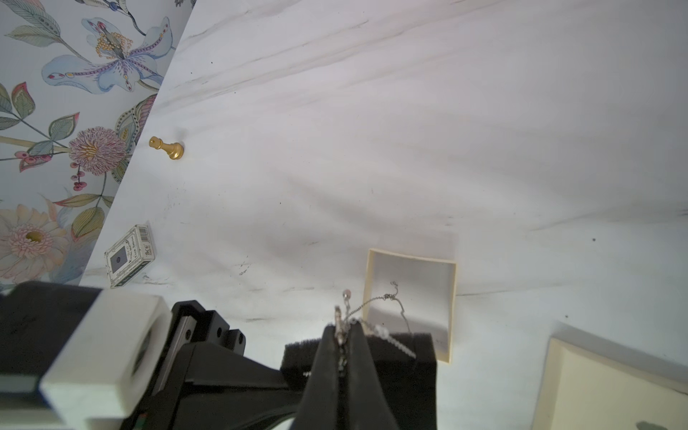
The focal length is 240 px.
(1) What's nearer the camera in this picture, the point at (104, 162) or the point at (338, 225)? Answer in a sentence.
Solution: Of the point at (338, 225) and the point at (104, 162), the one nearer the lens is the point at (338, 225).
(2) Which lies at the greater depth: the point at (556, 238) or the point at (142, 402)? Answer in a sentence.
Solution: Of the pair the point at (556, 238) and the point at (142, 402), the one farther out is the point at (556, 238).
(3) Check which of the point at (182, 44) and the point at (571, 133) is farther from the camera. Answer in a sentence.
Solution: Of the point at (182, 44) and the point at (571, 133), the one with the larger depth is the point at (182, 44).
(4) For this image, determine the depth of the point at (376, 239). (in cm) Answer in a sentence.
Solution: The point at (376, 239) is at a depth of 28.5 centimeters.
